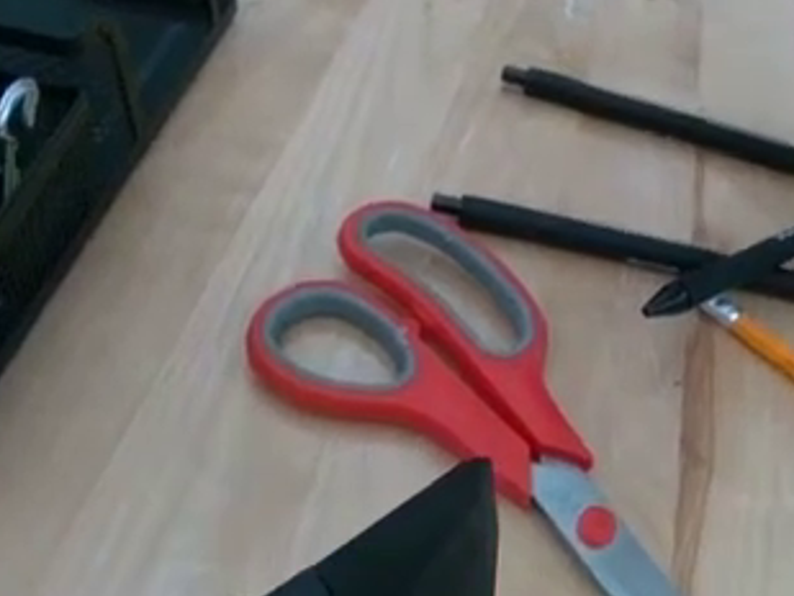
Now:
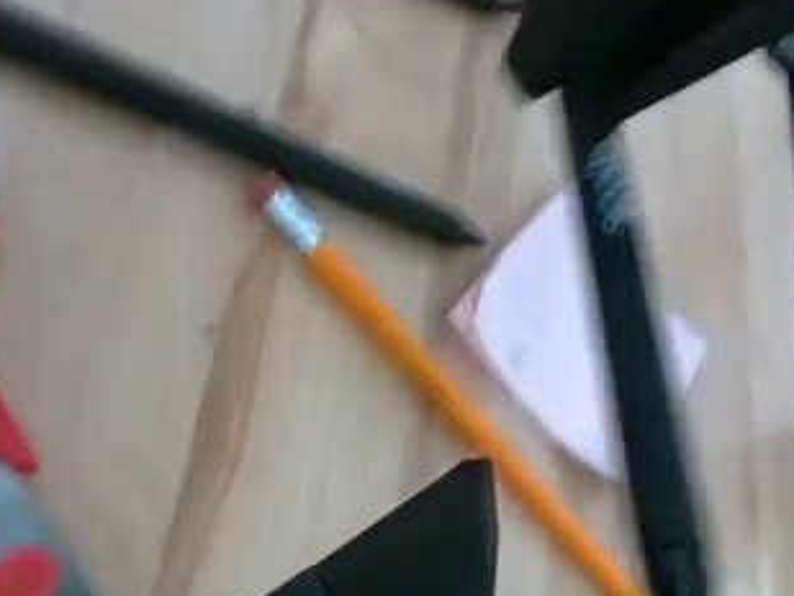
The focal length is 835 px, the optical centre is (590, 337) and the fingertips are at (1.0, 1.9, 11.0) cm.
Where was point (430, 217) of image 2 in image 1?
out of view
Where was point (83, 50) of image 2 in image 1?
[575, 228]
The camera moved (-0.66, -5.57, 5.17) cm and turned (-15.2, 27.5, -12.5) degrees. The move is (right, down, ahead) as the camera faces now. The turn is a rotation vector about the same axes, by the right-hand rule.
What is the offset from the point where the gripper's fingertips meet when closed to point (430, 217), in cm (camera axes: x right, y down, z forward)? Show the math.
Same point in image 1: out of view, so can't triangulate
Estimated depth ≈ 21.4 cm
Right of the camera = (x - centre x) · depth / focal length = (430 - 590) · 21.4 / 835 = -4.1 cm
Down from the camera = (y - centre y) · depth / focal length = (217 - 337) · 21.4 / 835 = -3.1 cm
Offset = (right, down, depth) - fingertips = (-4.1, -3.1, 21.4) - (1.0, 1.9, 11.0) = (-5.1, -5.0, 10.4) cm
Would closing now pinch that exact spot? no
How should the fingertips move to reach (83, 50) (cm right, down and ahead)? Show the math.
Same point in image 1: (575, 228)
Lens distortion: small
Without the rotation = (575, 228) rotated by (15.2, -27.5, 12.5) degrees = (177, -98)
Shift in y = -98 - 50 = -148 px
Pixels from centre = -98 - 337 = -435 px
Depth = (focal length · move down - pixels from centre · move ahead) / shift = (835 · (-5.57) - (-435) · 5.17) / (-148) = (-4650.95 - (-2248.95)) / (-148) = -2402 / (-148) = 16.2 cm
Right of the camera ≈ -10.0 cm
Down from the camera ≈ -5.7 cm
Offset = (right, down, depth) - fingertips = (-10.0, -5.7, 16.2) - (1.0, 1.9, 11.0) = (-11.0, -7.6, 5.2) cm
Would closing now pinch that exact spot? no
